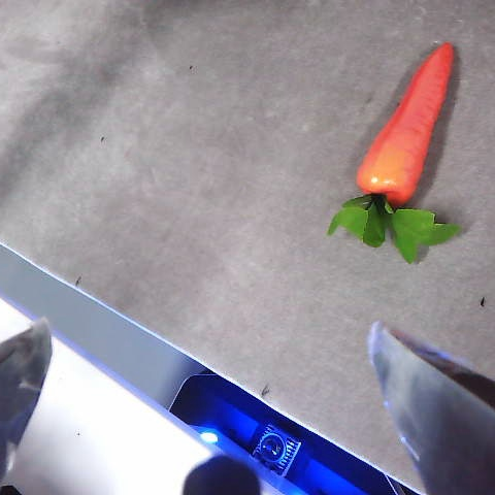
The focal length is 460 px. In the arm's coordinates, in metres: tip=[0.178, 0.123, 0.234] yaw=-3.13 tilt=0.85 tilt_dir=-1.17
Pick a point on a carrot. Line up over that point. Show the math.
Carrot: pixel (390, 169)
Spot straight below the gripper: (338, 401)
Error right in the picture ≈ 0.057 m
Error up in the picture ≈ 0.152 m
Picture right, in the arm's axes = (cos(yaw), sin(yaw)) = (cos(-3.13), sin(-3.13)) = (-1.000, -0.012)
Picture up, in the arm's axes = (-sin(yaw), cos(yaw)) = (0.012, -1.000)
Move = error right · picture right + error up · picture up = 0.057 · (-1.000, -0.012) + 0.152 · (0.012, -1.000) = (-0.055, -0.153) m
Target = tip + move = (0.178, 0.123) + (-0.055, -0.153) = (0.123, -0.030) m
Length of the move = √((-0.055)² + (-0.153)²) = 0.163 m
Lined up already (within 0.02 m)? 0.163 ≥ 0.02, so no
